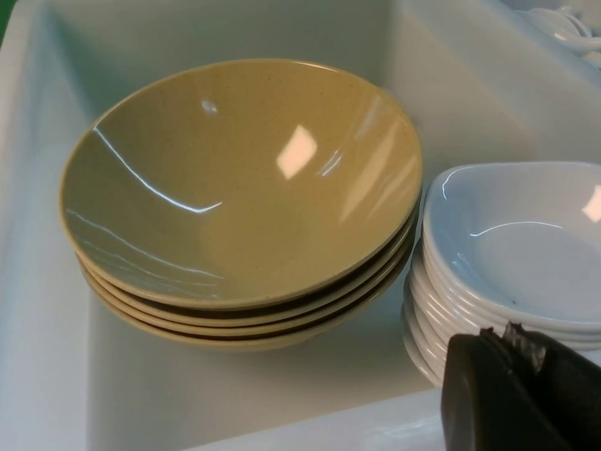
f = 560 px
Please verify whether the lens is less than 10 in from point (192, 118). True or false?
false
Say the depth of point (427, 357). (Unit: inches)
roughly 13.0 in
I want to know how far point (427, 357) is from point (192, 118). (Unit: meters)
roughly 0.238 m
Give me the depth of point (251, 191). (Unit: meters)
roughly 0.421 m
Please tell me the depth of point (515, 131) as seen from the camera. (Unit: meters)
roughly 0.444 m
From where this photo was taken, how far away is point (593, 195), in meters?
roughly 0.331 m
